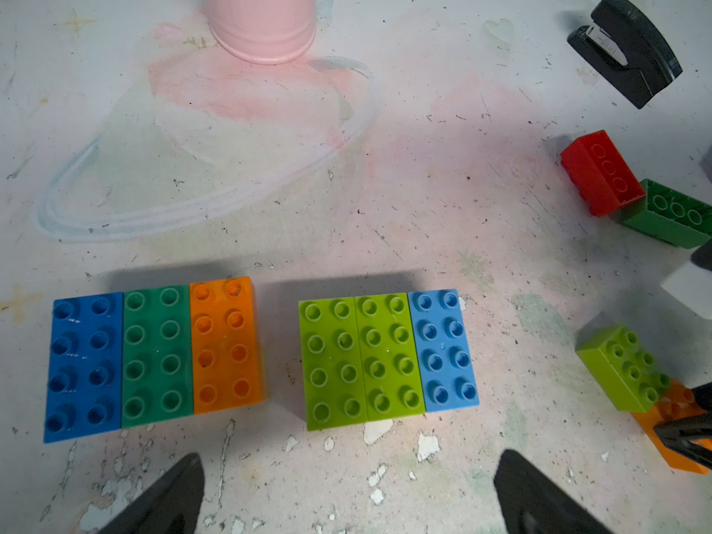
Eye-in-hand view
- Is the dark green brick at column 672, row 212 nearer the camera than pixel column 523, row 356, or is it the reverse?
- pixel column 523, row 356
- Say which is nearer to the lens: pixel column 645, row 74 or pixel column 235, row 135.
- pixel column 235, row 135
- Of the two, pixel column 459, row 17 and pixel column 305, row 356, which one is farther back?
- pixel column 459, row 17
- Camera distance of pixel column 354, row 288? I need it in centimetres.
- 21.3 centimetres
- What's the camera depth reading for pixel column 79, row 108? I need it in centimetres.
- 22.7 centimetres
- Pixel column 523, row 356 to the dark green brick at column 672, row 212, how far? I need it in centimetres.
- 17.6 centimetres
